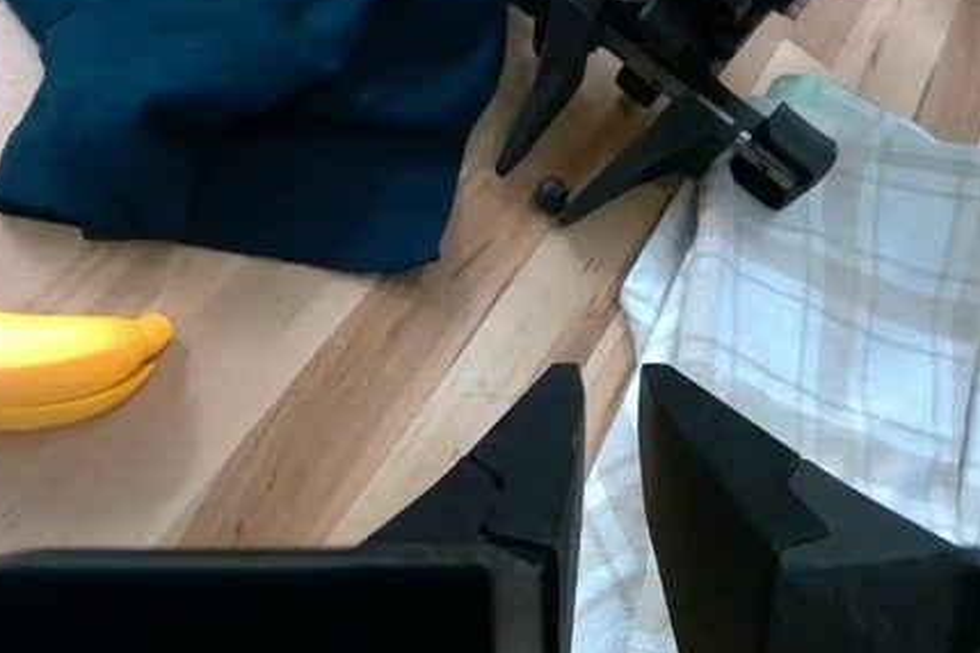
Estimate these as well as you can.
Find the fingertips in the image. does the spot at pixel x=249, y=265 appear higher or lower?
higher
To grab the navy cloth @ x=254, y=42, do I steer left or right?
left
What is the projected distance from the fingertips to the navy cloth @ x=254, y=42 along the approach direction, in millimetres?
190
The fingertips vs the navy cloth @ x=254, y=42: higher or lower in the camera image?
lower
